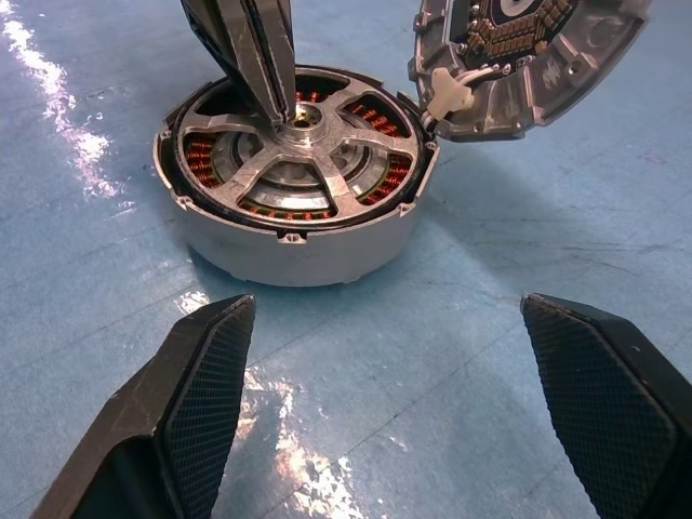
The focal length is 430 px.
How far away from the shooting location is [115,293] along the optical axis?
0.472 feet

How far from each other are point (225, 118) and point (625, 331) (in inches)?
5.21

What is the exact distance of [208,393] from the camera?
0.237ft

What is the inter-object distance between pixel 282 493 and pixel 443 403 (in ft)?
0.174

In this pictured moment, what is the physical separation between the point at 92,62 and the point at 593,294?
10.81 inches

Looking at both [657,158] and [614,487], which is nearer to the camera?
[614,487]

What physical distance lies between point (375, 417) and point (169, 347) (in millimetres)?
74

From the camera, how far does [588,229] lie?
0.183 meters

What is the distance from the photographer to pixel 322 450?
0.119 metres

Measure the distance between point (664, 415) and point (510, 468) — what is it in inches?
2.75

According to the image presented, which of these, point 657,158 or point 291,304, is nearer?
point 291,304

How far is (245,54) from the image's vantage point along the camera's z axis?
127mm

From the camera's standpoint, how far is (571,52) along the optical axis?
4.43 inches

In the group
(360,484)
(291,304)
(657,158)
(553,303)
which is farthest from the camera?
(657,158)

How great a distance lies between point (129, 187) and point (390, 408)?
0.135 m

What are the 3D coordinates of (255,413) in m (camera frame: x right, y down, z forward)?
(-0.025, 0.045, 0.124)

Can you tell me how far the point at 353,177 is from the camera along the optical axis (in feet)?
0.477

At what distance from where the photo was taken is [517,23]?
132 millimetres

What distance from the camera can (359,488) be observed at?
11.4cm

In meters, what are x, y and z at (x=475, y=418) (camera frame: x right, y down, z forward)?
(0.040, 0.048, 0.127)

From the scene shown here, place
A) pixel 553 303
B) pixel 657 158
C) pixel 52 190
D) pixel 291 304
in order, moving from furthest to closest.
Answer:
pixel 657 158 > pixel 52 190 > pixel 291 304 > pixel 553 303

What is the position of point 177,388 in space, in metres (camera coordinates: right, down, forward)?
(-0.025, 0.019, 0.063)

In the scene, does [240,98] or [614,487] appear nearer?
[614,487]
